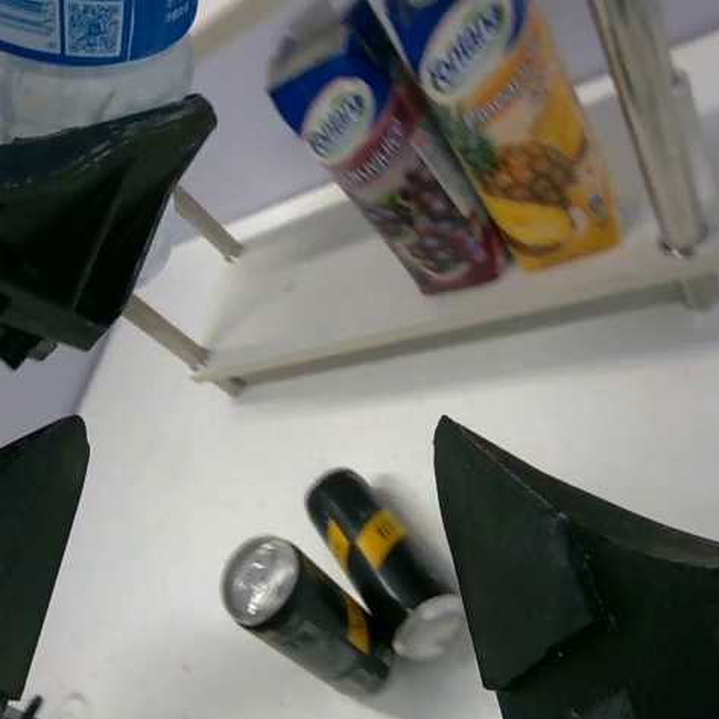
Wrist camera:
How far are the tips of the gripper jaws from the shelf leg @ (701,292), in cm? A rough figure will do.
40 centimeters.

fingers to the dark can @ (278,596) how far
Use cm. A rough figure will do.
I estimate 23 centimeters.

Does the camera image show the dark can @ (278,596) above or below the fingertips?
In the camera image, the dark can @ (278,596) is below the fingertips.

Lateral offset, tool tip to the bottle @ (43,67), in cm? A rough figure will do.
5 centimeters to the left or so.

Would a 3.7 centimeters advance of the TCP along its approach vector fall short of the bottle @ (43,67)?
Yes

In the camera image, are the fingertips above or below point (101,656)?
The fingertips appear above point (101,656) in the camera image.

